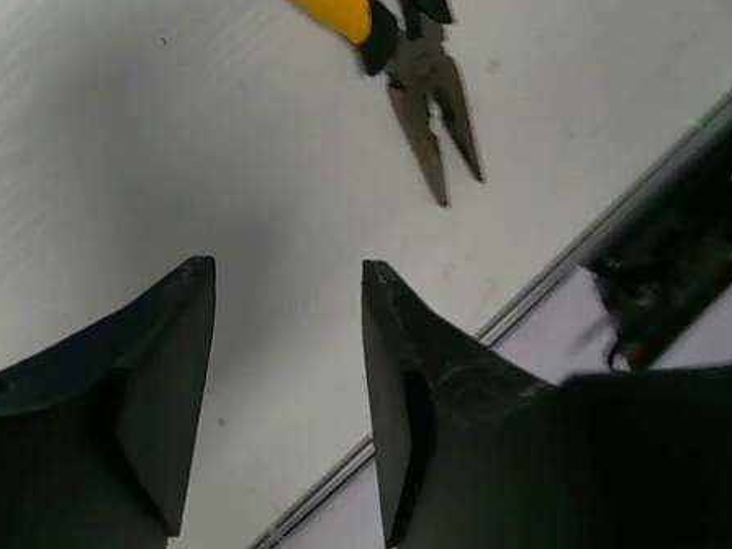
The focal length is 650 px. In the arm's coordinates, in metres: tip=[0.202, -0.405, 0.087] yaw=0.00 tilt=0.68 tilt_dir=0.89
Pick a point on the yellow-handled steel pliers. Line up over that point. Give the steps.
Yellow-handled steel pliers: pixel (416, 64)
Spot straight below the gripper: (196, 183)
Error right in the picture ≈ 0.072 m
Error up in the picture ≈ 0.034 m
Picture right, in the arm's axes = (cos(yaw), sin(yaw)) = (cos(0.00), sin(0.00)) = (1.000, 0.000)
Picture up, in the arm's axes = (-sin(yaw), cos(yaw)) = (0.000, 1.000)
Move = error right × picture right + error up × picture up = 0.072 × (1.000, 0.000) + 0.034 × (0.000, 1.000) = (0.072, 0.034) m
Goal = tip + move = (0.202, -0.405) + (0.072, 0.034) = (0.274, -0.371) m
Length of the move = √(0.072² + 0.034²) = 0.080 m
Lined up to begin with (within 0.02 m)? 0.080 ≥ 0.02, so no
